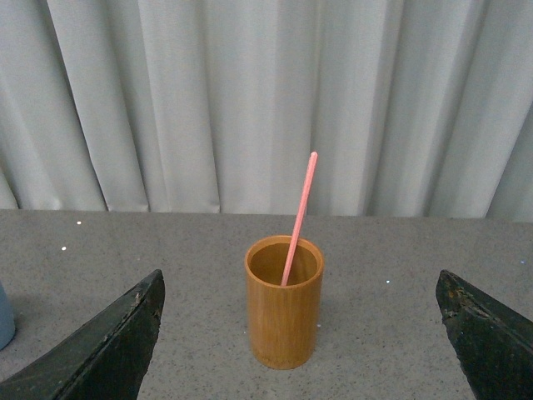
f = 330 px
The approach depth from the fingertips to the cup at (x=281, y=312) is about 153 millimeters.
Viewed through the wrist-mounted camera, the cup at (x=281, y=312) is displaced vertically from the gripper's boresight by 185 millimeters down.
